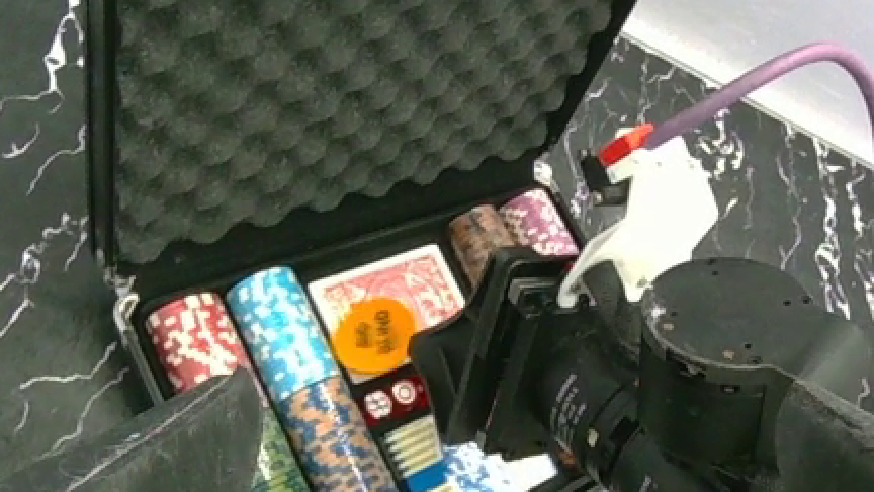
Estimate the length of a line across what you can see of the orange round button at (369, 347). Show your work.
Real size ≈ 4.6 cm
Opposite edges: (361, 374), (386, 299)
Size in the image = √((386 - 361)² + (374 - 299)²) = 79 px
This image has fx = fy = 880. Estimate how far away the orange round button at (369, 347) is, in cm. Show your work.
Depth = focal length · real size / size in the image = 880 · 4.6 / 79 = 51.2 cm
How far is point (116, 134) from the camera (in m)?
0.371
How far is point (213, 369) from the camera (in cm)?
43.6
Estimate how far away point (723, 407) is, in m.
0.279
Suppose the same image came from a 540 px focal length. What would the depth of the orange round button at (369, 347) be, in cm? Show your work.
Depth = focal length · real size / size in the image = 540 · 4.6 / 79 = 31.4 cm
